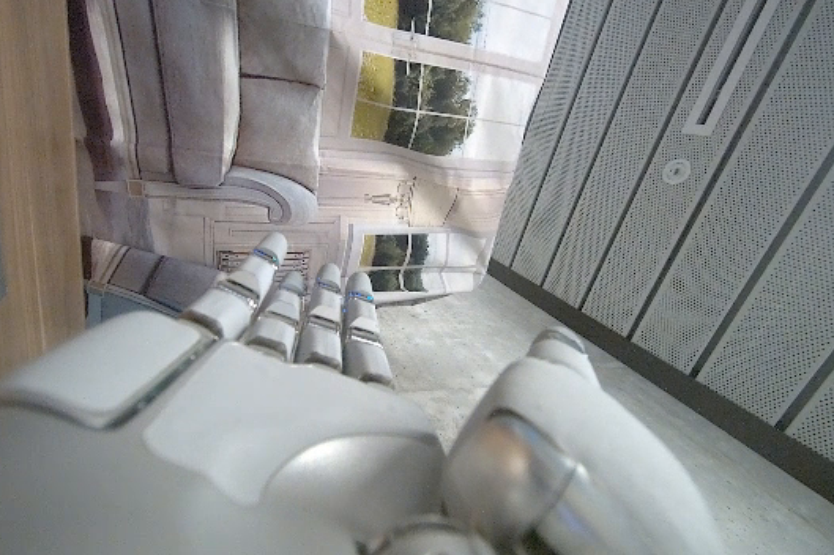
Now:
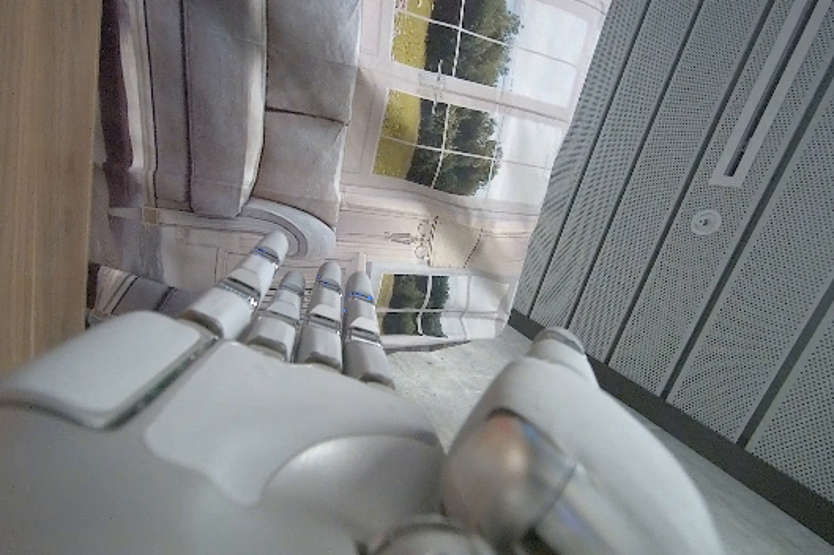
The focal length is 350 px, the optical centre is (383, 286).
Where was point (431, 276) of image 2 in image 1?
[410, 235]
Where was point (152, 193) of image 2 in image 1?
[135, 165]
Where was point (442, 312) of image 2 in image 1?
[422, 268]
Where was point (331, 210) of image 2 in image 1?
[312, 175]
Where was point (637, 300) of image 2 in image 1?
[611, 247]
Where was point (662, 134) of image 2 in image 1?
[638, 89]
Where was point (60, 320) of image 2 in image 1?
[62, 292]
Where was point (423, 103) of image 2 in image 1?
[397, 64]
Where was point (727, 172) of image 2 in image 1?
[699, 121]
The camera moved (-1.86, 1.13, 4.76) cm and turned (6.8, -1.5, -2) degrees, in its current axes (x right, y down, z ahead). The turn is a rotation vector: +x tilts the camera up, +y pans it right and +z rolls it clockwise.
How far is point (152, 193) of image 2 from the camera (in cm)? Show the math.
Match in image 1: (135, 165)
Lens distortion: small, but non-square pixels can throw off triangulation
Estimated depth ≈ 59.1 cm
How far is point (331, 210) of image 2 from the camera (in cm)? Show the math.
Match in image 1: (312, 175)
Lens distortion: small, but non-square pixels can throw off triangulation
Estimated depth ≈ 71.2 cm
